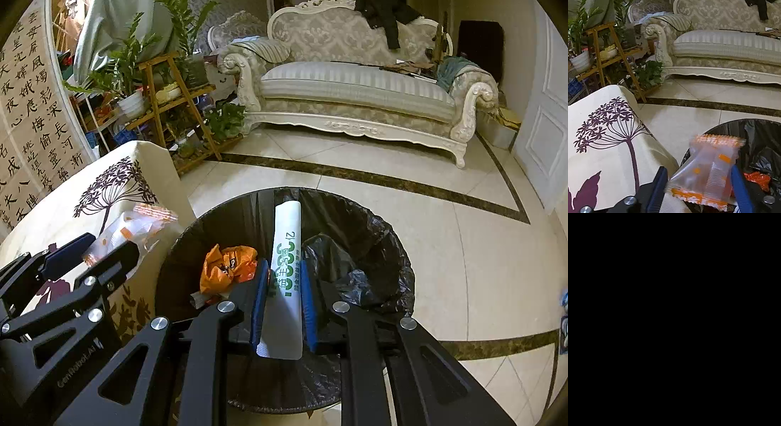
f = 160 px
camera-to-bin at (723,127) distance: 11.7 inches
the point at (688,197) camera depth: 3.7 inches
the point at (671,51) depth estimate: 57.0 inches
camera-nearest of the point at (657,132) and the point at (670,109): the point at (657,132)
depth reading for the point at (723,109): 47.2 inches
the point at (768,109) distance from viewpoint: 43.8 inches
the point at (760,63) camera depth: 47.8 inches
